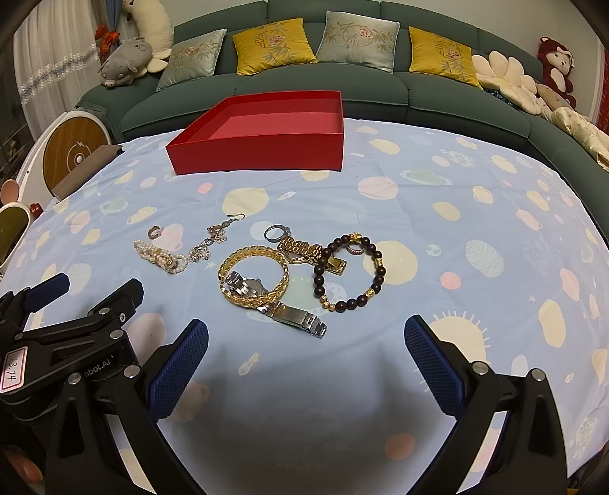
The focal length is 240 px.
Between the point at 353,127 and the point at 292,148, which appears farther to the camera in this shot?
the point at 353,127

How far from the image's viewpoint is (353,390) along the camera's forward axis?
0.131 m

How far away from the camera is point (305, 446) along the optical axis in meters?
0.108

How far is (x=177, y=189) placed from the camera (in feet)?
0.948

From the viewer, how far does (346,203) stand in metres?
0.247

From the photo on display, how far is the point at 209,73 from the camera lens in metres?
1.009

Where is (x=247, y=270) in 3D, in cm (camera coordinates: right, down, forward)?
(-4.8, 1.9, 19.8)

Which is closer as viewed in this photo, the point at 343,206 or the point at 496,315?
the point at 496,315

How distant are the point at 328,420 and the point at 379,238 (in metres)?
0.157

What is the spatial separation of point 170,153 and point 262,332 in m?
0.277

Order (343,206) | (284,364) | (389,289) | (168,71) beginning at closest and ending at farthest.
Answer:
(284,364) < (389,289) < (343,206) < (168,71)

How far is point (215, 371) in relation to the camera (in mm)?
142

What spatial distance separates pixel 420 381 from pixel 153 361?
0.153 meters

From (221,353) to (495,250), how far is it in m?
0.272

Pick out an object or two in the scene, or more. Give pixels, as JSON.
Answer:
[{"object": "gold watch band", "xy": [312, 254]}, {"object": "bead bracelet", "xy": [349, 273]}, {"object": "bangle", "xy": [254, 277]}]

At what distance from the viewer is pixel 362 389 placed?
0.429ft

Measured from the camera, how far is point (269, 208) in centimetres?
24.8

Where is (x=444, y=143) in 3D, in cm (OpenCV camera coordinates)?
(25.3, -18.7, 35.2)
